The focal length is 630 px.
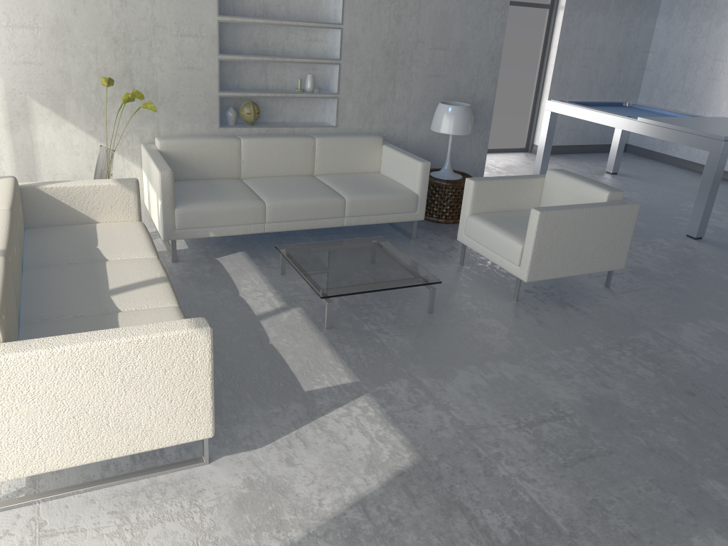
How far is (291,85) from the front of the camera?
16.2ft

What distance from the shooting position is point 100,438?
202 centimetres

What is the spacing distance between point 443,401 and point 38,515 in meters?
1.60

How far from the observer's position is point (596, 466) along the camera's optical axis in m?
2.46

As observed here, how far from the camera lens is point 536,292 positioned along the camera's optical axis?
398 centimetres

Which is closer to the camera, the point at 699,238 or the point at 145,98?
the point at 145,98

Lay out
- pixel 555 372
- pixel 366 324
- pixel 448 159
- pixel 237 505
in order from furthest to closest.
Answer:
pixel 448 159 > pixel 366 324 > pixel 555 372 > pixel 237 505

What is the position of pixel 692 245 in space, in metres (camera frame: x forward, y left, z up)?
(5.09, -2.65, 0.22)

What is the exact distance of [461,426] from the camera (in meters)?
2.62

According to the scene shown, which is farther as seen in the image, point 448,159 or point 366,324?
point 448,159

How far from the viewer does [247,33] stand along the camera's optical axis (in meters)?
4.64

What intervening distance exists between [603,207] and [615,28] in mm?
5170

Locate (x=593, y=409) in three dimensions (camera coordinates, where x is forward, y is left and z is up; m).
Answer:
(2.81, -1.03, -0.61)

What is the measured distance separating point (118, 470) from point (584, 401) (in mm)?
1981

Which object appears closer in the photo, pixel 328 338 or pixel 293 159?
pixel 328 338

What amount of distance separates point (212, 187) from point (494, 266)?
6.55 ft

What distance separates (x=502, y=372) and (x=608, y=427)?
0.55 meters

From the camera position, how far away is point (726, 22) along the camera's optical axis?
725 centimetres

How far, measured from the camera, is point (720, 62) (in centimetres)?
737

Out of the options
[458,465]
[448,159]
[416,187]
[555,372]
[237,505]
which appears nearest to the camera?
[237,505]

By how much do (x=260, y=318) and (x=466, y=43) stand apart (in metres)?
3.13

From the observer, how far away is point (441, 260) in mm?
4372

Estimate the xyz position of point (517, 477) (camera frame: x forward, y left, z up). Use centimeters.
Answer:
(236, -58, -77)
